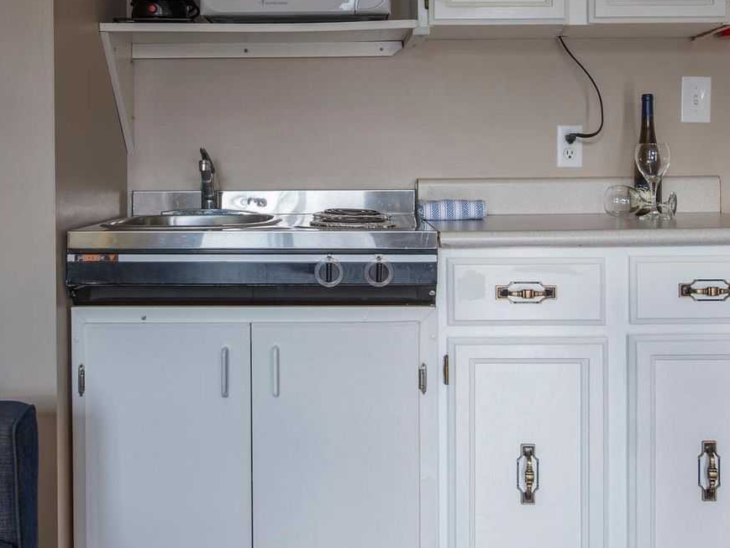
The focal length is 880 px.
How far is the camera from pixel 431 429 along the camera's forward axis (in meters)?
1.90

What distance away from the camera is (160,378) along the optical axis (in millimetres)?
1876

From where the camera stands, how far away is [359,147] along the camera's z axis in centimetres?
244

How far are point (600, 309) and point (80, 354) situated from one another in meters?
1.12

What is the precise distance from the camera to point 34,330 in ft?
6.00

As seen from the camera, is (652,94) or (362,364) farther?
(652,94)

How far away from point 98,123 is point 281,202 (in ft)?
1.79

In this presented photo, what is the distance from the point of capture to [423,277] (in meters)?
1.85

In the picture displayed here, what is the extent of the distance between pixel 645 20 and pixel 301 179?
994 millimetres

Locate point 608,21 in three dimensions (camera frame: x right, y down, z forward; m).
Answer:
(0.60, -0.62, 2.11)

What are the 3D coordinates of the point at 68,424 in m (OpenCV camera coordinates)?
(-0.64, 0.32, 1.91)

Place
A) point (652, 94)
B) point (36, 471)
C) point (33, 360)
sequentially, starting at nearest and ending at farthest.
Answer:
1. point (36, 471)
2. point (33, 360)
3. point (652, 94)

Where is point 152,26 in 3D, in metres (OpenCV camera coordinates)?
(-0.52, -0.61, 2.09)

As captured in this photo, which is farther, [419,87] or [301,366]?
[419,87]

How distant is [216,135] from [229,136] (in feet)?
0.12

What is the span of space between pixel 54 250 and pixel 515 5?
3.98 ft

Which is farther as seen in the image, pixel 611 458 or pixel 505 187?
pixel 505 187

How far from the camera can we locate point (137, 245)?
1.82 metres

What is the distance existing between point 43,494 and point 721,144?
76.9 inches

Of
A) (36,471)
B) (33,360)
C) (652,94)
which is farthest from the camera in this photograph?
(652,94)

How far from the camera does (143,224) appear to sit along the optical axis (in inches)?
79.7

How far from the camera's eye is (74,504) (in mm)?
1920

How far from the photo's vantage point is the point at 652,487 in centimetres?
198
